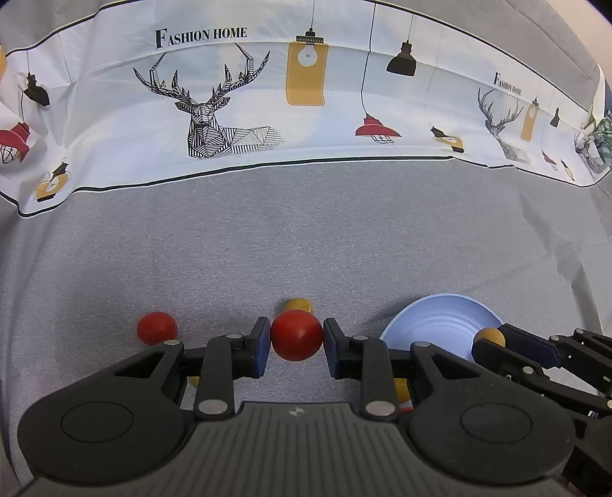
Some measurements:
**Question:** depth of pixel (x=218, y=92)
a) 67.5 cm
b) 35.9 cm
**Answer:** b

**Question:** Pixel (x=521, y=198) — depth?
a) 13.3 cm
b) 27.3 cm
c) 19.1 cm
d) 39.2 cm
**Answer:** d

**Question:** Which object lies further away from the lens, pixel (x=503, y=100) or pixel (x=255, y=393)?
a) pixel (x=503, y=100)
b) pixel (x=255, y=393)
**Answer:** a

